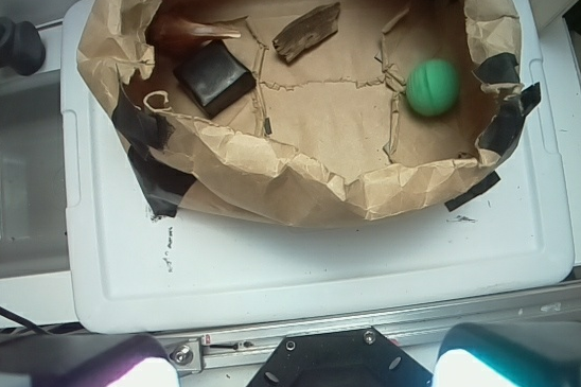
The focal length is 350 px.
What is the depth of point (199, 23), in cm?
28.8
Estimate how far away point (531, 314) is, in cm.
27.9
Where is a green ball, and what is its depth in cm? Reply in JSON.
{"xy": [433, 86], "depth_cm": 25.7}
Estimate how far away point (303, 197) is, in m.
0.19
